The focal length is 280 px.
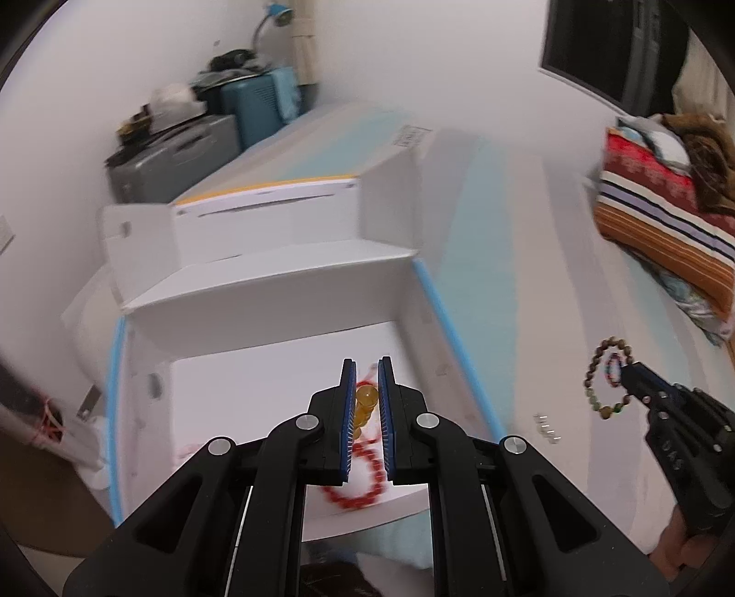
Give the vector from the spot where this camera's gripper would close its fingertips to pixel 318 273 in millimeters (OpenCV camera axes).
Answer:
(-47, -63, 149)

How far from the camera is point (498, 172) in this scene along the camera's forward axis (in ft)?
2.63

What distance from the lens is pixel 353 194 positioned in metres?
0.48

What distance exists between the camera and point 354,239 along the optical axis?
48.9cm

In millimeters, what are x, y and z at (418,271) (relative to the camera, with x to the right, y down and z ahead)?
(55, -31, 288)

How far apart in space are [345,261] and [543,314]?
0.36 metres

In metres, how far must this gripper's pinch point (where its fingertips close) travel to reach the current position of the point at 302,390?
0.21

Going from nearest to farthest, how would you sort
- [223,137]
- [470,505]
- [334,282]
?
1. [470,505]
2. [334,282]
3. [223,137]

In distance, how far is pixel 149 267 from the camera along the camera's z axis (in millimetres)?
300

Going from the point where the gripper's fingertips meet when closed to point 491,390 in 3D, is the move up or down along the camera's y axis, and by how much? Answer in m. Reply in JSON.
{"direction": "down", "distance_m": 0.080}

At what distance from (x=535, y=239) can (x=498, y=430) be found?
559 millimetres

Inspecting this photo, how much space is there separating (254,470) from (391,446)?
0.04 m

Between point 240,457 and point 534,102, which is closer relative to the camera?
point 240,457

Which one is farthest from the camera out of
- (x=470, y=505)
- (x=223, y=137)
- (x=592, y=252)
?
(x=223, y=137)

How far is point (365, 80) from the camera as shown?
975 mm

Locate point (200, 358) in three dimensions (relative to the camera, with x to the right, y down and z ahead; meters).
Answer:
(-0.220, 0.076, 0.327)

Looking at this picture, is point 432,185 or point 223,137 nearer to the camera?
point 432,185

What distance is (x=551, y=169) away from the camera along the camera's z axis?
33.96 inches

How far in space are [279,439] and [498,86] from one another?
4.264ft

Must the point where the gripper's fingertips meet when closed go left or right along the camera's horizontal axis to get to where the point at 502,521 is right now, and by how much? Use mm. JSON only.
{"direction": "right", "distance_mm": 33}

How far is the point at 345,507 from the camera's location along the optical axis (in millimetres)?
235

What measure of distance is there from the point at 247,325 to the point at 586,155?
1386mm

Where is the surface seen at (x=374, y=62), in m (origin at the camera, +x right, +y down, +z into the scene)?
(0.037, -1.038, 0.897)

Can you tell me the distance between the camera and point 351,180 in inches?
18.64

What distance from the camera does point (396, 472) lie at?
6.3 centimetres

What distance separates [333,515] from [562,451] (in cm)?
29.9

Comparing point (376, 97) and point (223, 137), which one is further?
point (376, 97)
